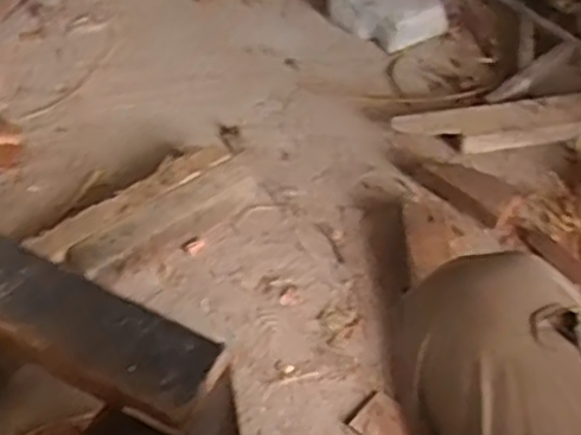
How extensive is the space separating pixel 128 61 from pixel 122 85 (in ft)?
0.177

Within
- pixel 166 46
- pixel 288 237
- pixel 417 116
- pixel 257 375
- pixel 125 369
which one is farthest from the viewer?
pixel 166 46

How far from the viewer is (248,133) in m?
1.166

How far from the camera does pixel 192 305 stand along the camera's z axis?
97.6 cm

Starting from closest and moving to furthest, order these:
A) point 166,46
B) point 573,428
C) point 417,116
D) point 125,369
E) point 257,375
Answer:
point 573,428 < point 125,369 < point 257,375 < point 417,116 < point 166,46

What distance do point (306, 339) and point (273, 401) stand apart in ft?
0.292

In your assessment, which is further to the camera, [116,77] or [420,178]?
[116,77]

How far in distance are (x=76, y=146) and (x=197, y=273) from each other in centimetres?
27.8

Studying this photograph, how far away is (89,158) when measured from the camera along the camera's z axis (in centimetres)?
111.6

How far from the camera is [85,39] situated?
1.268 metres

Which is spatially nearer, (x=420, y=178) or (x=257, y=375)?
(x=257, y=375)

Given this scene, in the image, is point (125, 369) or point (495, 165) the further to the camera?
point (495, 165)

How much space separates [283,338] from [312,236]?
0.494 feet

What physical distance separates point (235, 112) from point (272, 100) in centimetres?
5.9

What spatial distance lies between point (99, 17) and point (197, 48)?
176 mm

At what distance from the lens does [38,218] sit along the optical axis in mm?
1062

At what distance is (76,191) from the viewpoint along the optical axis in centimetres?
109.0

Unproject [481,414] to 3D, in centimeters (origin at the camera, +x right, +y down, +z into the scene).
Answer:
(9.9, 10.1, 41.2)

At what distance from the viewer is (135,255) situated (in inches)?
37.52

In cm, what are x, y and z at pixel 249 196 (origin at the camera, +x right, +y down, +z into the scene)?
(-5.4, -2.8, 104.6)

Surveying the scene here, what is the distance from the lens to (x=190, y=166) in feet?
3.383

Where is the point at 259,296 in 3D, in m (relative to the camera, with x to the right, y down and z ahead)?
(-0.038, 0.097, 0.973)

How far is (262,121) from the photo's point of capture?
1.178m
